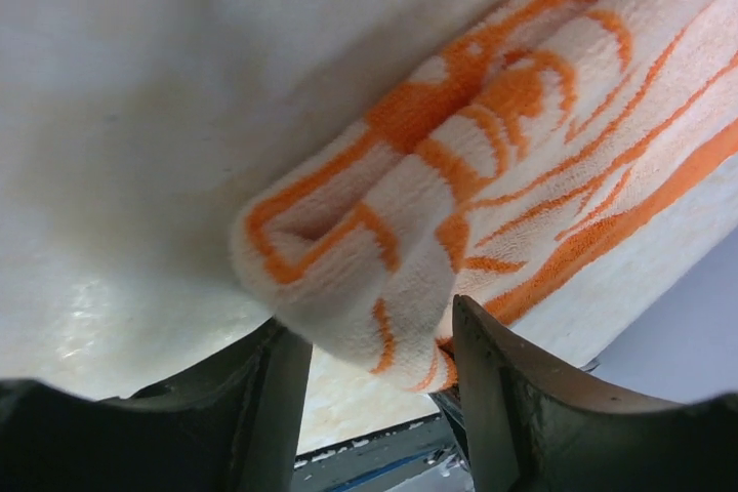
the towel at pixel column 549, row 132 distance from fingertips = 7.4 centimetres
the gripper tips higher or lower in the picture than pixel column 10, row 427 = higher
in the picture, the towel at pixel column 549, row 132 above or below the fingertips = above
